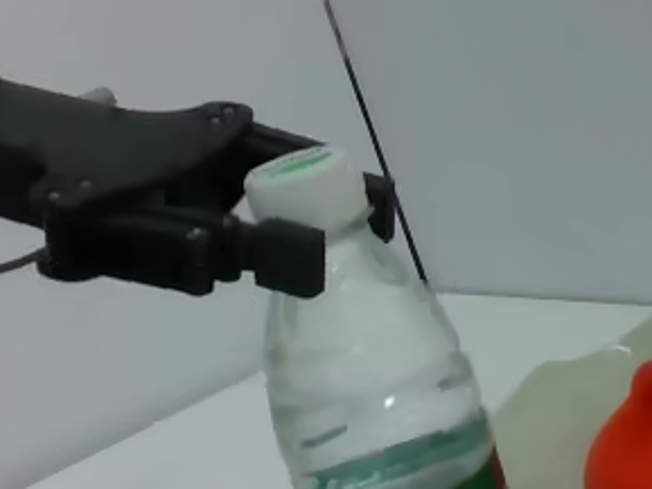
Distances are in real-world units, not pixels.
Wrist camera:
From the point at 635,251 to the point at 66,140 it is 46.9 cm.
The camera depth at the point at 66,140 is 39.9 cm.
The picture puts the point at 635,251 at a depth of 79.1 cm.
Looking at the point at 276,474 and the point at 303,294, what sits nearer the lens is the point at 303,294.
